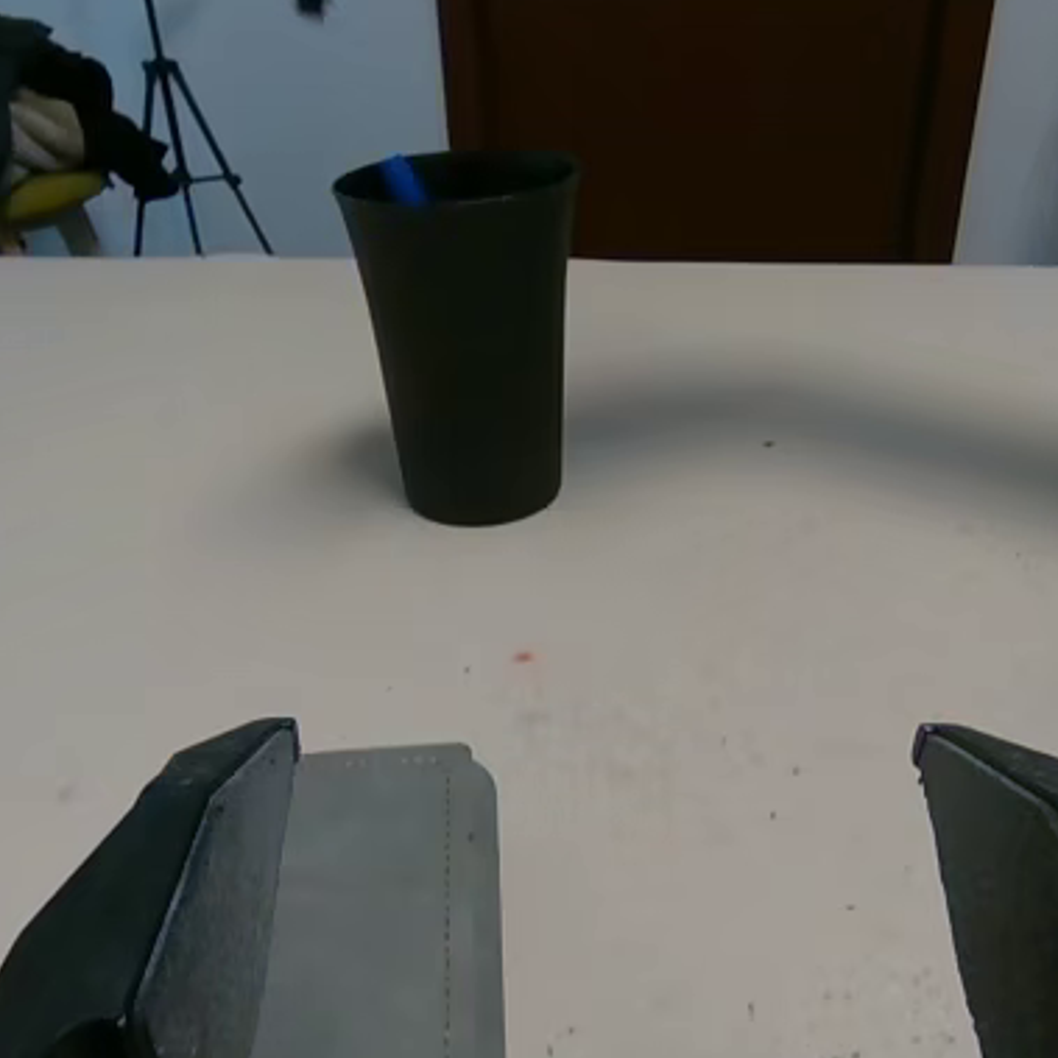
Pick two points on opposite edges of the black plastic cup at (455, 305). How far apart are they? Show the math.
Real size ≈ 13.2 cm
Endpoints: (455, 154), (455, 523)
Apparent size = 523 - 154 = 369 px
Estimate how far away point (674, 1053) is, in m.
0.215
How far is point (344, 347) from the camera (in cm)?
57.0
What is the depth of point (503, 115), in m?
2.020
